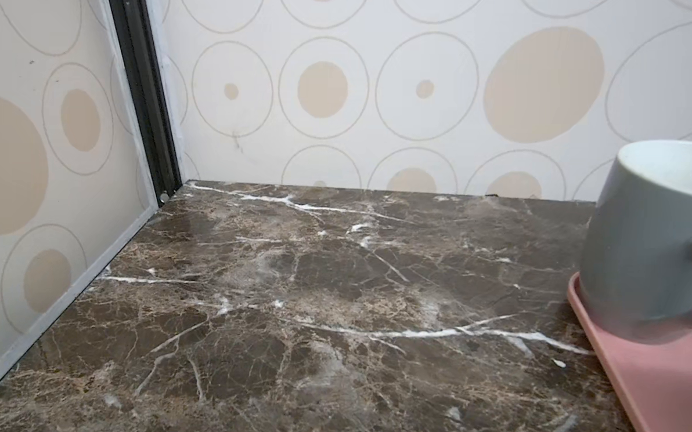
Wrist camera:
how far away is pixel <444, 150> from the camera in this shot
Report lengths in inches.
19.2
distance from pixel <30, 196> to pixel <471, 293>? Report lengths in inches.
15.2
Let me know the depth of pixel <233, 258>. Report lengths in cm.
34.5
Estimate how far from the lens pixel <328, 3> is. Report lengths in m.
0.430
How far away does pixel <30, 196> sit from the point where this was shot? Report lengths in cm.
30.6
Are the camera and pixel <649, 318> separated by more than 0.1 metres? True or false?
true
